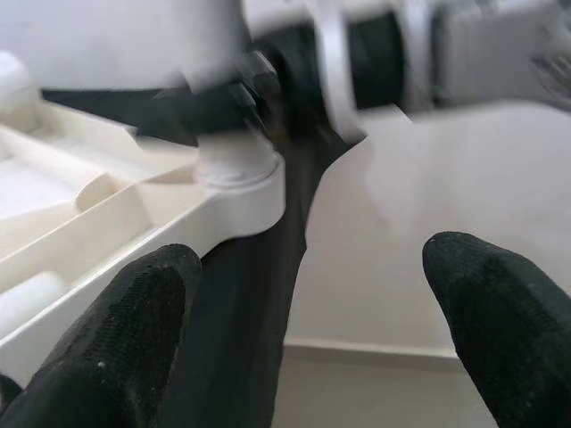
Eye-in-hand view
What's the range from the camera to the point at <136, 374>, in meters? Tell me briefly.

The depth of the point at <136, 374> is 0.061 meters.

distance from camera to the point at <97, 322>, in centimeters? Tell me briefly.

Along the camera's viewing axis, the point at <97, 322> is 6.3 centimeters out.

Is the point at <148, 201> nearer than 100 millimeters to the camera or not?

No

